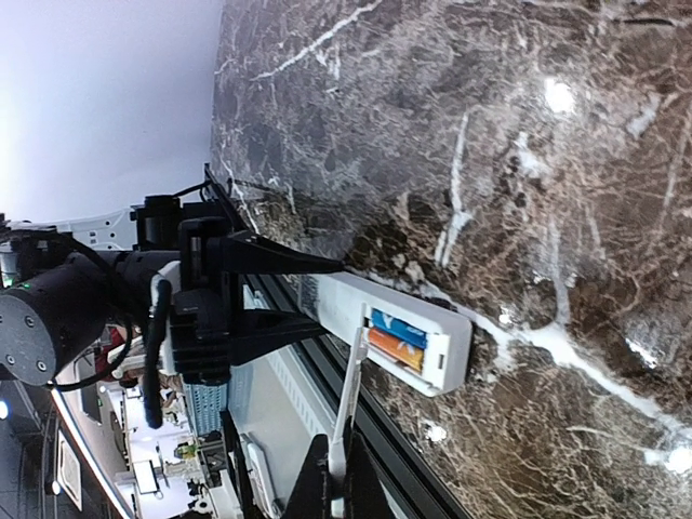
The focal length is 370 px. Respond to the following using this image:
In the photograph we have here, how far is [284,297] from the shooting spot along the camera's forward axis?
36.2cm

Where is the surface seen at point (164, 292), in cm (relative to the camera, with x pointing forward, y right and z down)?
(15.4, -7.7, 1.4)

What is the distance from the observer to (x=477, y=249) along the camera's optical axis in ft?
0.49

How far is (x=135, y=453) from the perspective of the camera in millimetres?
2844

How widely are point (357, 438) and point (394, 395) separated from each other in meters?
0.14

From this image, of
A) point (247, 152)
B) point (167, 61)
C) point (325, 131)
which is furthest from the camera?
point (167, 61)

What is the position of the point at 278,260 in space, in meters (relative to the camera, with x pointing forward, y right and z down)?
(0.224, -0.035, 0.000)

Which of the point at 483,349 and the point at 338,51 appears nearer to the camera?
the point at 483,349

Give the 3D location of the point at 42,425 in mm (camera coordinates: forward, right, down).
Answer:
(3059, -3395, 1913)

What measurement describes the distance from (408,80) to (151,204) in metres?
0.44

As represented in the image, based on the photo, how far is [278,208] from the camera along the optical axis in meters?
0.35

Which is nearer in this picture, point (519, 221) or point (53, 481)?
point (519, 221)

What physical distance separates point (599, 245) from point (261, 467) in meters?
0.58

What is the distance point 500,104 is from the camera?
0.419 feet

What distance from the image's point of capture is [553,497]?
0.11 metres

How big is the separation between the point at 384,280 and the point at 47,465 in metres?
5.34

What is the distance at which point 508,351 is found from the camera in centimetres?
13.8

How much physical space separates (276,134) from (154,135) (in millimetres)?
443

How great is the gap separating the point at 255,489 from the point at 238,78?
69.8 centimetres

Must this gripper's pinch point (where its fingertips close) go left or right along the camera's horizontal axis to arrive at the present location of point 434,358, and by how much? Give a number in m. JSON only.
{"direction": "right", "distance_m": 0.042}

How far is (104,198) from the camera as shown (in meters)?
0.65

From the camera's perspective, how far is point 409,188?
185 millimetres

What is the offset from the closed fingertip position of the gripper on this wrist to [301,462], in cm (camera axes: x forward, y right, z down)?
(28.3, -4.0, 17.7)

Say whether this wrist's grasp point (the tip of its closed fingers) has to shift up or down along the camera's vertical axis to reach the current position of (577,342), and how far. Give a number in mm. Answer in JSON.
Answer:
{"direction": "up", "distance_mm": 23}

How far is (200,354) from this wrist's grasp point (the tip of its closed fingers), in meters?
0.07

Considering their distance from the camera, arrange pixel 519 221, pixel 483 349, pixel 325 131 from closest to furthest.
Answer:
1. pixel 519 221
2. pixel 483 349
3. pixel 325 131
